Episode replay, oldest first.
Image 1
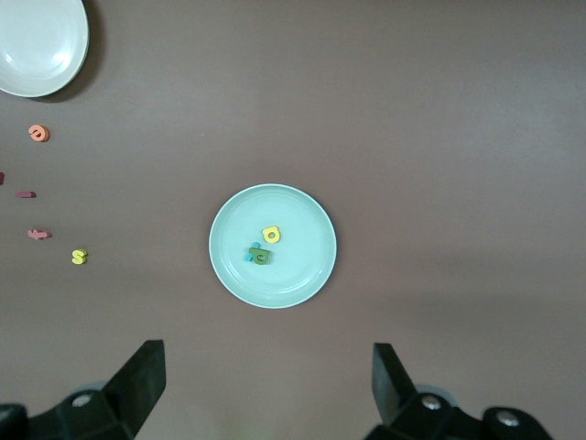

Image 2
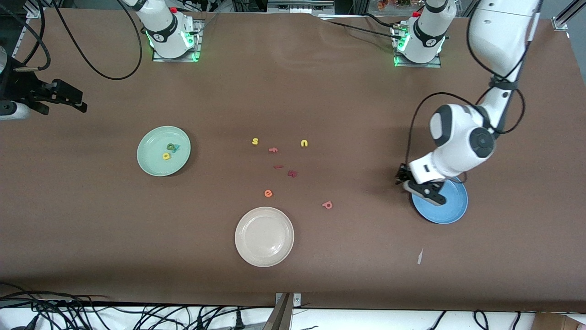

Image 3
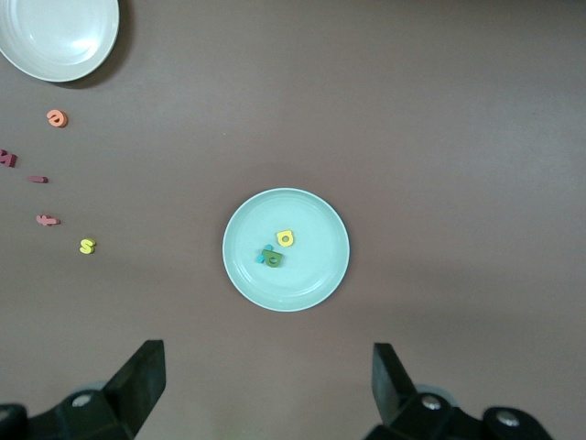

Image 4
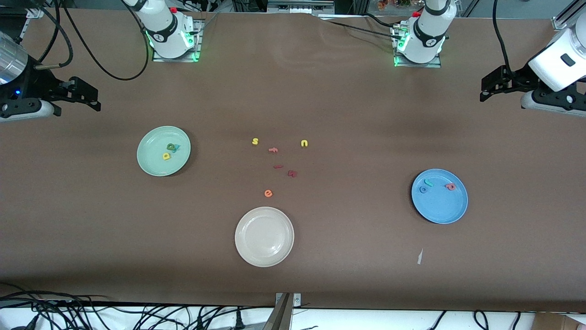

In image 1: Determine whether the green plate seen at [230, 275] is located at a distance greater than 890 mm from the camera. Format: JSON {"value": false}
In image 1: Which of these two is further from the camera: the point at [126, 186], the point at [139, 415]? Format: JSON {"value": "point at [126, 186]"}
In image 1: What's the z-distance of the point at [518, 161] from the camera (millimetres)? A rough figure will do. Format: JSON {"value_mm": 529}
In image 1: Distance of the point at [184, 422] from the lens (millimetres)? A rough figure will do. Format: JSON {"value_mm": 642}
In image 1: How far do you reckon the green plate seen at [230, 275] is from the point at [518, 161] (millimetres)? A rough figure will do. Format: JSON {"value_mm": 477}
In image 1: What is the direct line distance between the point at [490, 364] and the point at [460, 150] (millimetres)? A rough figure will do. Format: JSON {"value_mm": 356}
